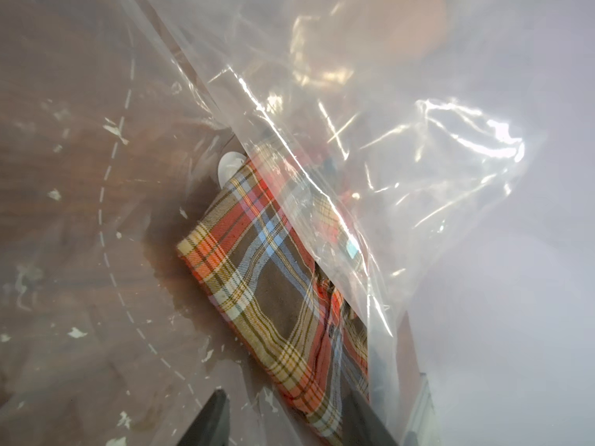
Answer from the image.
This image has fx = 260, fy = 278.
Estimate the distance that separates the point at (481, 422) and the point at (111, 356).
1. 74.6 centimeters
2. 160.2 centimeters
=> 1. 74.6 centimeters
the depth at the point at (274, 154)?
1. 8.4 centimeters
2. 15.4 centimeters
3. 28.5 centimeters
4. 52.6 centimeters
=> 3. 28.5 centimeters
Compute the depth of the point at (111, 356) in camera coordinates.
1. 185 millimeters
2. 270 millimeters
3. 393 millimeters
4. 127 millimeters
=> 4. 127 millimeters
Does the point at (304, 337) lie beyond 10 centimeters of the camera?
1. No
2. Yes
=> 2. Yes
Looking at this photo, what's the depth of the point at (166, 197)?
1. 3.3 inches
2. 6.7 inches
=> 2. 6.7 inches
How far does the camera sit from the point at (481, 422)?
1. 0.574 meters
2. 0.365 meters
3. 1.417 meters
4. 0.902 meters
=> 1. 0.574 meters
